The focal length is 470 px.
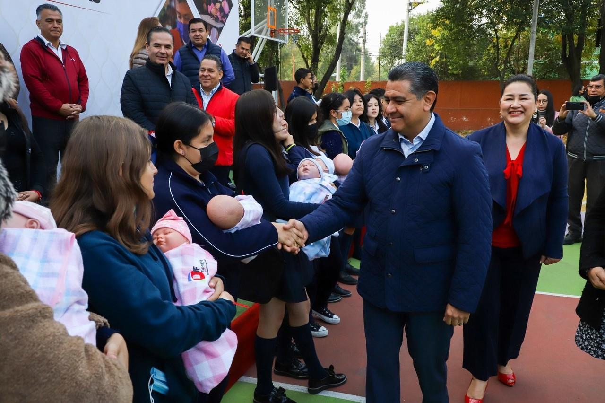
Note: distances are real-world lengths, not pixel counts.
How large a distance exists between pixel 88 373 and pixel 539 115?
8.39m

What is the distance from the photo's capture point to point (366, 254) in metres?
2.52

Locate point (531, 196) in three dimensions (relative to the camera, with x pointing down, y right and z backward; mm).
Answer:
(-33, 1389, -2867)

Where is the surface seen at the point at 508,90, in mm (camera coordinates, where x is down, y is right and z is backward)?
(-727, 1344, -3080)

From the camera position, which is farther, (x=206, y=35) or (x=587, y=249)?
(x=206, y=35)

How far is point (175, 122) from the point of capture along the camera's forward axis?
7.75 feet

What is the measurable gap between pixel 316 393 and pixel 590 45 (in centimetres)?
3010

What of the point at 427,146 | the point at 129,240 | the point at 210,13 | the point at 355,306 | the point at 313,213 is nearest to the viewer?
the point at 129,240

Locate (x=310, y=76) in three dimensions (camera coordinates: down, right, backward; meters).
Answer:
(-1.99, 0.12, -7.50)

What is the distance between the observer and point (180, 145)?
2.38 m

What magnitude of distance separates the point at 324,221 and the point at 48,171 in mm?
3387

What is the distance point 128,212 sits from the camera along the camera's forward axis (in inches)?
62.7

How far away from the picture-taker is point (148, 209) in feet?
5.66

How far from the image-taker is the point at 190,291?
5.99 feet

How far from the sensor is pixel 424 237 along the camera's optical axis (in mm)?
2277

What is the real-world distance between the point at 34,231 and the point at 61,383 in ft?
1.33

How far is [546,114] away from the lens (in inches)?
311

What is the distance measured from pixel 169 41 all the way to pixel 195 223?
3.15m

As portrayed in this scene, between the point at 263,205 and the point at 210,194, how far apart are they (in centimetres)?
61

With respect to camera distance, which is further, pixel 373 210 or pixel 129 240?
pixel 373 210

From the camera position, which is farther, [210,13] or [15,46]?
[210,13]

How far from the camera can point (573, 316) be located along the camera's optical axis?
4492 mm

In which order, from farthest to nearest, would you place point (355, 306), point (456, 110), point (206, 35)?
point (456, 110)
point (206, 35)
point (355, 306)
